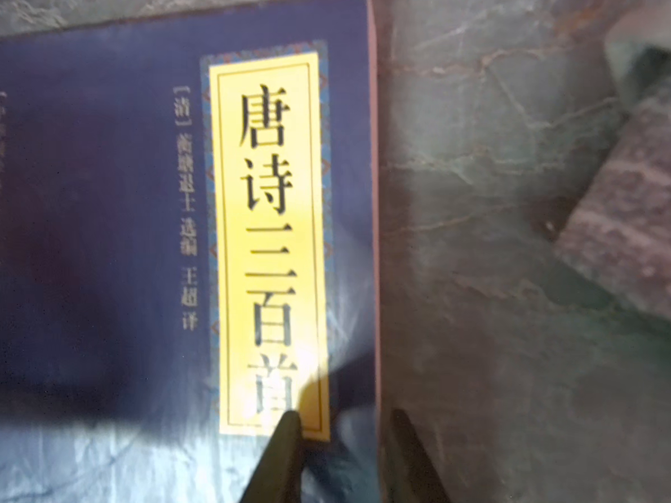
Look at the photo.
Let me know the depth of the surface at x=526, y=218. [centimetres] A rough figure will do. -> 10 cm
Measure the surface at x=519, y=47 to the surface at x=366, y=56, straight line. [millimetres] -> 43 mm
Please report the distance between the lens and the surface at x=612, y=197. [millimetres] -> 75 mm
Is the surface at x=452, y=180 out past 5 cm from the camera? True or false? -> true
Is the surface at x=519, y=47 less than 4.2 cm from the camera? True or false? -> false
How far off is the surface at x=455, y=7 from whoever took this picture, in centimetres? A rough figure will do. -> 10 cm
